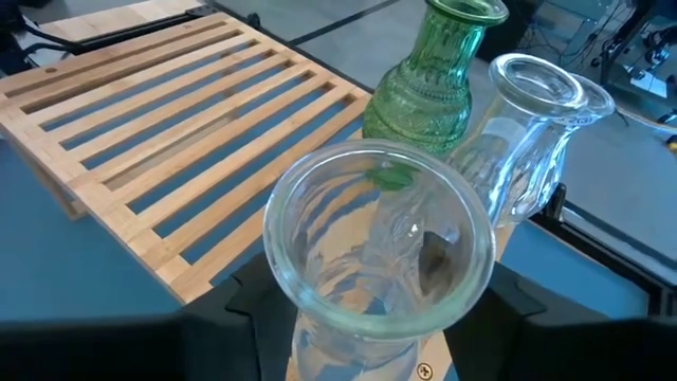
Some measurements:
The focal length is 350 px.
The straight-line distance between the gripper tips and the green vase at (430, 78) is 14.3 cm.
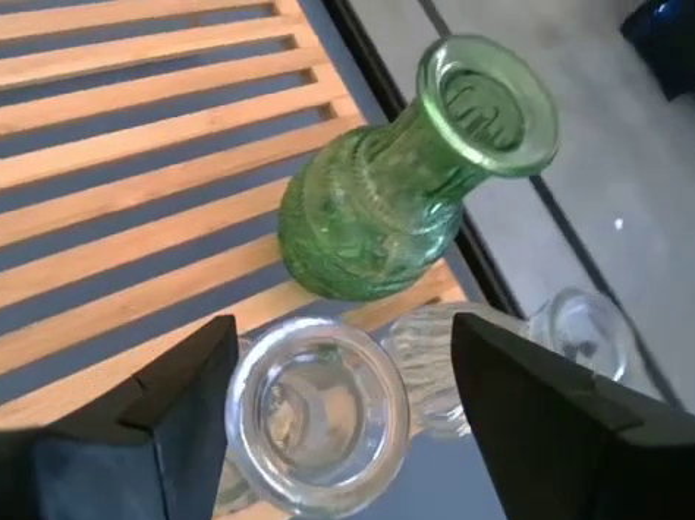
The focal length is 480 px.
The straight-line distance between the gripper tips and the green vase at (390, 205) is 8.2 cm.
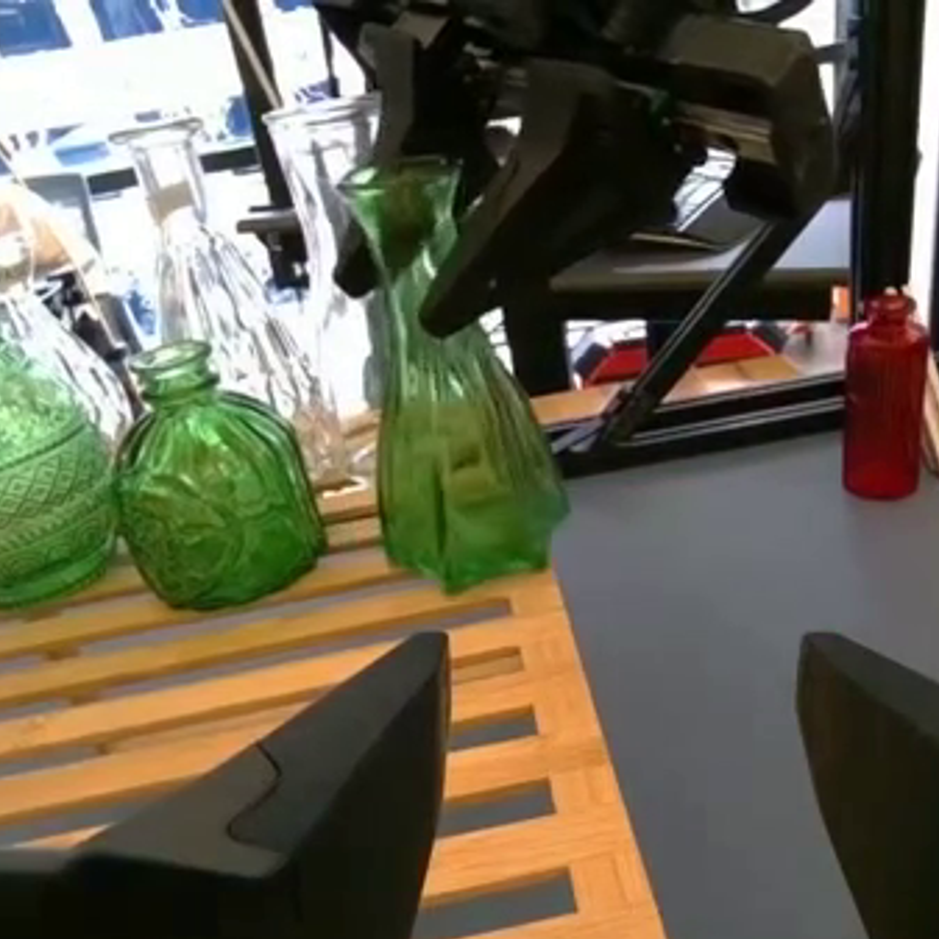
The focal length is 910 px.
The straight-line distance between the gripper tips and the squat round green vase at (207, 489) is 21.5 cm.
